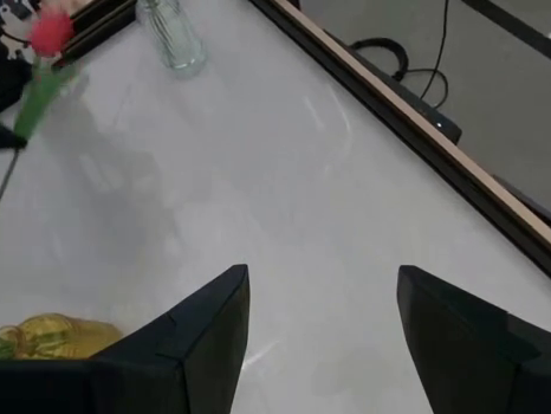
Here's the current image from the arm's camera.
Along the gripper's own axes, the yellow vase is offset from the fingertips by 22.7 centimeters left, 17.2 centimeters down and 19.3 centimeters forward.
